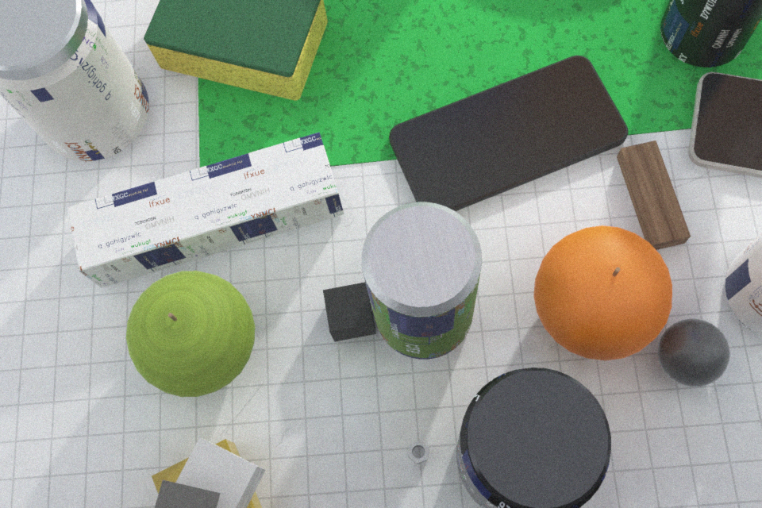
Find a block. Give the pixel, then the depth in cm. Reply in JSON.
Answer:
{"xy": [349, 312], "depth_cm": 55.1}

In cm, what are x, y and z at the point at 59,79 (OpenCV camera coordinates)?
(-19.8, -10.8, 52.6)

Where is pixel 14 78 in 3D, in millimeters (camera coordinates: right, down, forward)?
(-223, -107, 517)

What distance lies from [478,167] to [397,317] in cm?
17.2

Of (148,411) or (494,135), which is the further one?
(494,135)

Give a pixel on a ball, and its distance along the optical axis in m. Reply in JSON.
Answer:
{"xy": [694, 352], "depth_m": 0.516}

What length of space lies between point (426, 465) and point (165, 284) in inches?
7.90

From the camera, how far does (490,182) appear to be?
23.40 inches

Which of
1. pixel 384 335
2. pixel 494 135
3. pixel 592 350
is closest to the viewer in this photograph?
pixel 592 350

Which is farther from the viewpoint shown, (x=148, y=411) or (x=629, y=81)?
(x=629, y=81)

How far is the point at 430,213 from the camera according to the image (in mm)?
469

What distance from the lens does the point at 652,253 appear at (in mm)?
512

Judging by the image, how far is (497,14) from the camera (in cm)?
64.7

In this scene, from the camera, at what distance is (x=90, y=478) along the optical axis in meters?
0.555

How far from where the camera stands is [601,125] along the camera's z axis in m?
0.603

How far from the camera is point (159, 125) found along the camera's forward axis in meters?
0.635

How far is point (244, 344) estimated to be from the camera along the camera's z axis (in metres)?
0.528

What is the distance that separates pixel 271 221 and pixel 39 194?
184 millimetres

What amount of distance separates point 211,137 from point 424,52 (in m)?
0.171
